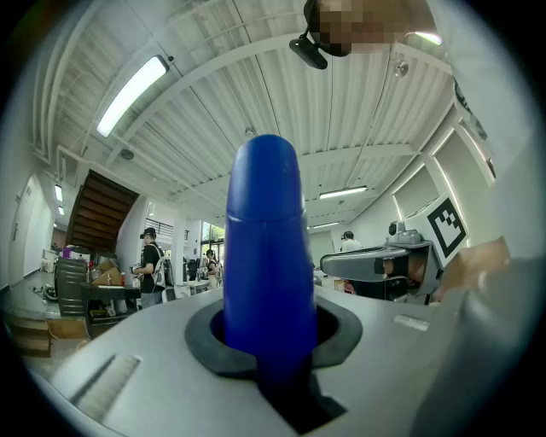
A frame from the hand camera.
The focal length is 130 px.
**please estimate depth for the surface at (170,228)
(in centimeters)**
Somewhere near 715 centimeters.

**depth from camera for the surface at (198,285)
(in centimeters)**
I'd estimate 264 centimeters.

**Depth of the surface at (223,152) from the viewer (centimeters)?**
182 centimeters, roughly.

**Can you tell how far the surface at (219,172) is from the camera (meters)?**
It's 2.26 meters away.

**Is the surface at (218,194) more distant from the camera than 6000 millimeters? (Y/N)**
N

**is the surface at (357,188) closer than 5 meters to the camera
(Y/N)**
Y

